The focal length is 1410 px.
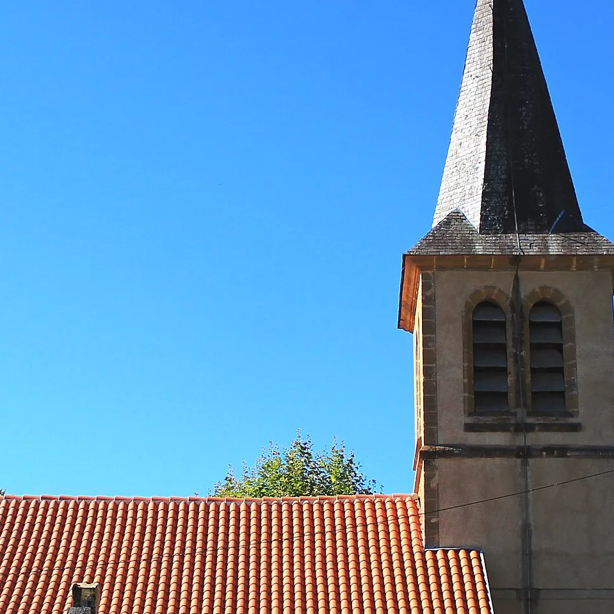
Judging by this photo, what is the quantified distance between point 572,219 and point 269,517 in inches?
274

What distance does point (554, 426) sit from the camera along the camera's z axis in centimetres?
2236

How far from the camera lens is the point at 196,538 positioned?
22.5 meters

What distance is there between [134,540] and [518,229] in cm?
799

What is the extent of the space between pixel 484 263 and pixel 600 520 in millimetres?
4414

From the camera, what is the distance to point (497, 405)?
22602 mm

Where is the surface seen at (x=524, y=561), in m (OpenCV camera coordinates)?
(3.31, 3.89, 21.77)

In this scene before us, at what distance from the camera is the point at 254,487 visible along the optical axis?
126 feet

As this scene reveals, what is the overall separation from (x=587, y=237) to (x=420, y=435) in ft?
13.7

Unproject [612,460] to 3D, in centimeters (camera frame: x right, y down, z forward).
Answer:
(471, 239, 2222)

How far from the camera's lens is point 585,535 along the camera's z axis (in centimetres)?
2186

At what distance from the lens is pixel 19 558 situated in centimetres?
2163

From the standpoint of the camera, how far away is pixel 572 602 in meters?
21.5

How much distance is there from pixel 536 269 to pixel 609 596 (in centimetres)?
524

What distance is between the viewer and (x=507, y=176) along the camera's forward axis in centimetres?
2391

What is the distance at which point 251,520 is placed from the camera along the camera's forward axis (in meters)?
23.1

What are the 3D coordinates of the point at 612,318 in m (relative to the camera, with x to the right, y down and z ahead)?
(4.86, 0.20, 23.00)

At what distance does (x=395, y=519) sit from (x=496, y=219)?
5.17 meters
